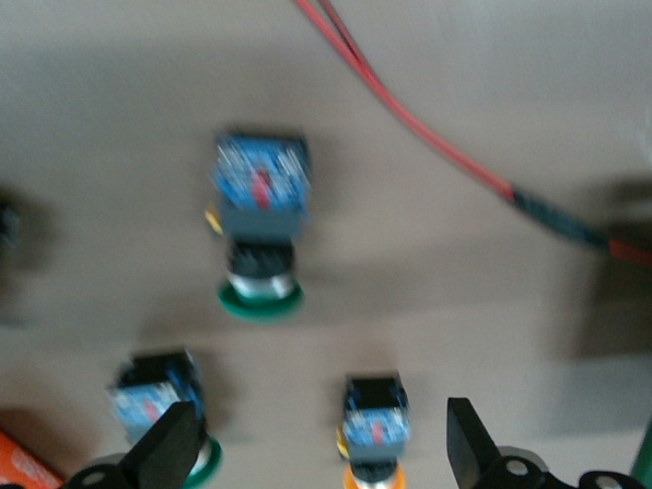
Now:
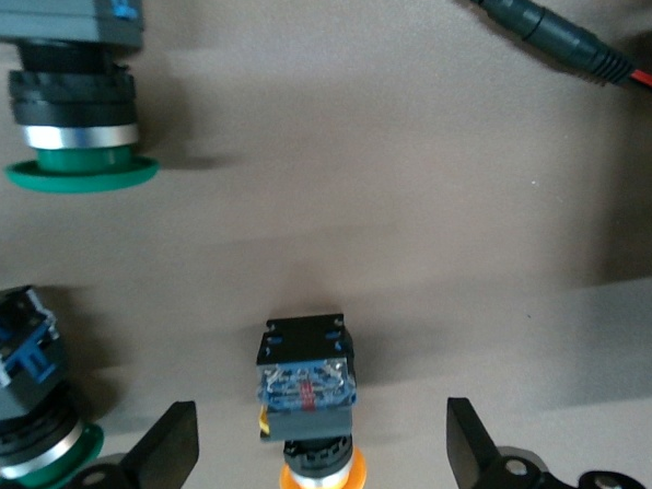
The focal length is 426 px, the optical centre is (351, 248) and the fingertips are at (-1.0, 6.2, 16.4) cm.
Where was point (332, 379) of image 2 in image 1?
[394, 421]
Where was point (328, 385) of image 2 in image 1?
[392, 426]
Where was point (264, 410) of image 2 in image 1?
[342, 437]
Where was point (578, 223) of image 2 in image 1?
[563, 324]
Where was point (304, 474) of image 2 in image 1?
[362, 478]
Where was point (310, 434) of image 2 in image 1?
[375, 458]
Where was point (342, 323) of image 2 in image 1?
[400, 383]
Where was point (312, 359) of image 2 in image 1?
[382, 407]
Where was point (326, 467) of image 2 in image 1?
[377, 476]
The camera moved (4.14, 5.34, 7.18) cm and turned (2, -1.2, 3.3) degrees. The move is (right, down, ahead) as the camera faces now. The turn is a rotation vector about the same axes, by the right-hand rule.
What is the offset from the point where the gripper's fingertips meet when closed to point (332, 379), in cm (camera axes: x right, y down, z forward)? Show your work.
Same point in image 1: (394, 421)
Lens distortion: small
Corrected for the turn = (394, 421) rotated by (-2, 1.2, -3.3) degrees = (414, 436)
Shift in x = 414 − 332 = 82 px
Pixels from centre = 414 − 351 = 63 px
Depth = (focal length × move right − pixels from centre × move ahead) ÷ shift = (426 × 4.14 − 63 × 7.18) ÷ 82 = (1763.64 − 452.34) ÷ 82 = 1311.3 ÷ 82 = 16.0 cm
Right of the camera = (x − centre x) × depth ÷ focal length = (332 − 351) × 16.0 ÷ 426 = -0.7 cm
Down from the camera = (y − centre y) × depth ÷ focal length = (379 − 248) × 16.0 ÷ 426 = 4.9 cm
From the fingertips = (right, down, depth) − fingertips = (-0.7, 4.9, 16.0) − (-1.0, 6.2, 16.4) = (0.3, -1.3, -0.4) cm
Between the fingers? maybe
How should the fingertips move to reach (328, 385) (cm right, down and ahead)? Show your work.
Same point in image 1: (392, 426)
Lens distortion: small
Corrected for the turn = (392, 426) rotated by (-2, 1.2, -3.3) degrees = (413, 441)
Shift in x = 413 − 328 = 85 px
Pixels from centre = 413 − 351 = 62 px
Depth = (focal length × move right − pixels from centre × move ahead) ÷ shift = (426 × 4.14 − 62 × 7.18) ÷ 85 = (1763.64 − 445.16) ÷ 85 = 1318.48 ÷ 85 = 15.5 cm
Right of the camera = (x − centre x) × depth ÷ focal length = (328 − 351) × 15.5 ÷ 426 = -0.8 cm
Down from the camera = (y − centre y) × depth ÷ focal length = (385 − 248) × 15.5 ÷ 426 = 5.0 cm
From the fingertips = (right, down, depth) − fingertips = (-0.8, 5.0, 15.5) − (-1.0, 6.2, 16.4) = (0.2, -1.2, -0.9) cm
Between the fingers? maybe
